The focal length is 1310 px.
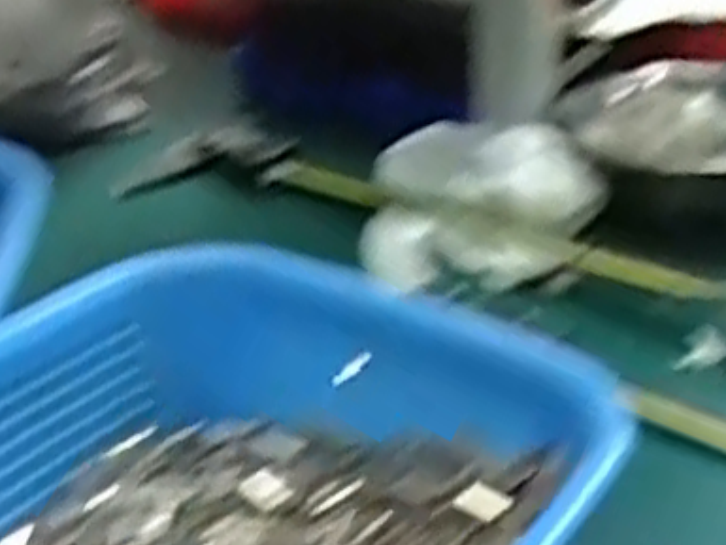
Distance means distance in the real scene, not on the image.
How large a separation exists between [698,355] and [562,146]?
0.155 metres

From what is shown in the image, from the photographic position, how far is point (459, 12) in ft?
2.323

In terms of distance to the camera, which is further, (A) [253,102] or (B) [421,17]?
(A) [253,102]

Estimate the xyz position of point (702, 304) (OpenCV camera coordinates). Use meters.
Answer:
(0.148, 0.014, 0.563)

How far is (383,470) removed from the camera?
449 mm

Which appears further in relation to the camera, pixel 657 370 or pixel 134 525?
pixel 657 370

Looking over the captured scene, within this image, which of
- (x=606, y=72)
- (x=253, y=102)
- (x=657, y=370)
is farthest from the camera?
(x=253, y=102)

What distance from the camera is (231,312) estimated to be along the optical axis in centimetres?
47.4

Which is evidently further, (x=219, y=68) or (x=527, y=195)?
(x=219, y=68)

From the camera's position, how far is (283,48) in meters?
0.801

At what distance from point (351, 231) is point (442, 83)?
11.2cm

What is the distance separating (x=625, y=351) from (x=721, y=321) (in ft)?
0.141

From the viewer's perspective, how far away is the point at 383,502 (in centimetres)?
43.4

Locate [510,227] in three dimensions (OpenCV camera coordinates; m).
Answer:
(0.072, -0.022, 0.638)

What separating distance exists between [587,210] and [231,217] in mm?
202

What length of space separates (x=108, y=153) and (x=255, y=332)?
37.1 cm

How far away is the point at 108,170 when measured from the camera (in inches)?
31.74

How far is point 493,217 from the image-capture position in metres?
0.645

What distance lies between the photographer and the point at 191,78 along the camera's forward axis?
87.8 cm

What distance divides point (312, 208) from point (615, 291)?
7.30 inches

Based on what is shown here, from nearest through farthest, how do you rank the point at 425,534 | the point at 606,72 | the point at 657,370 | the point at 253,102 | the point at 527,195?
the point at 425,534, the point at 657,370, the point at 527,195, the point at 606,72, the point at 253,102

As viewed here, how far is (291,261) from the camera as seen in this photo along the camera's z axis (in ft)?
1.536

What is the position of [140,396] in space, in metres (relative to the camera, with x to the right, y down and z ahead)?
(-0.082, 0.046, 0.485)
